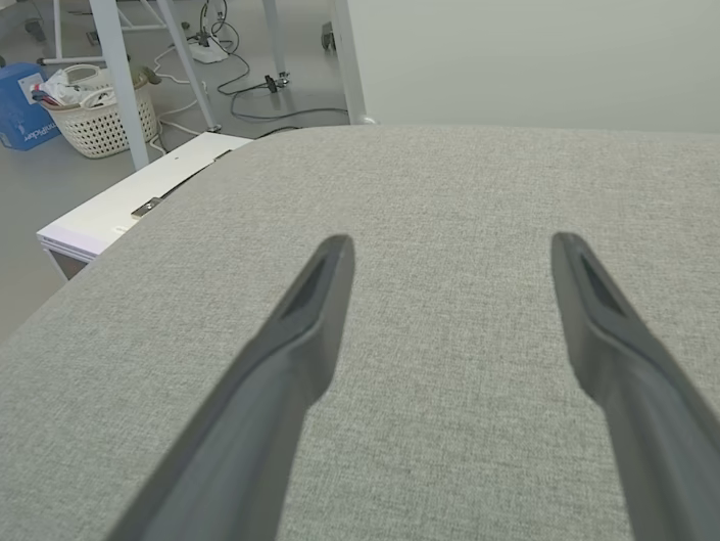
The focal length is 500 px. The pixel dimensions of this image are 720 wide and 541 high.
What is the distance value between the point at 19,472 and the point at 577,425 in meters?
0.232

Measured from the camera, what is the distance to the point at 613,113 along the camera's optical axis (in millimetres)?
563

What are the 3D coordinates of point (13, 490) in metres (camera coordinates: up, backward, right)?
(-0.089, -0.229, -0.140)

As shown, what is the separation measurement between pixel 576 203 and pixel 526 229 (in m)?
0.043

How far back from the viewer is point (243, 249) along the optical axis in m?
0.326

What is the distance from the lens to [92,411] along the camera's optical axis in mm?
252

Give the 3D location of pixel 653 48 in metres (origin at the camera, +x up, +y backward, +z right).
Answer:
(0.249, -0.496, 0.329)

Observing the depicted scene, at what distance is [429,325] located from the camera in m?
0.243

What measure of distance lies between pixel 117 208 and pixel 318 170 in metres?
0.508

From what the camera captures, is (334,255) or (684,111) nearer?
(334,255)

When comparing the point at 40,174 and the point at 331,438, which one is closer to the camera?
the point at 331,438

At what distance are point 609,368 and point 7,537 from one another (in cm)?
23.5

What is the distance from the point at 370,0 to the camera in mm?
605

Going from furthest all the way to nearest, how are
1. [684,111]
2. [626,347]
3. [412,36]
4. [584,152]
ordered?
[412,36] → [684,111] → [584,152] → [626,347]

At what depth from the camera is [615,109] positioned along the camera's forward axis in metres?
0.559

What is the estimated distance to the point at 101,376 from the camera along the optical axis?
268mm

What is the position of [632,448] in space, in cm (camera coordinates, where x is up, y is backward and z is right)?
(-2.5, -6.7, 3.8)

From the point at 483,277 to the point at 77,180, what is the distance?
53.90 inches

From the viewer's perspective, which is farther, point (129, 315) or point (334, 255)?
point (129, 315)

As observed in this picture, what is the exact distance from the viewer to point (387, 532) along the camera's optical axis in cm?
18.4

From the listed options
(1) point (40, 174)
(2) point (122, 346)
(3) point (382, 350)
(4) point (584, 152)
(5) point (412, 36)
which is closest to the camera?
(3) point (382, 350)

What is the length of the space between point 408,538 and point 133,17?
288.6 cm

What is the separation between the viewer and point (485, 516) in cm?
17.9
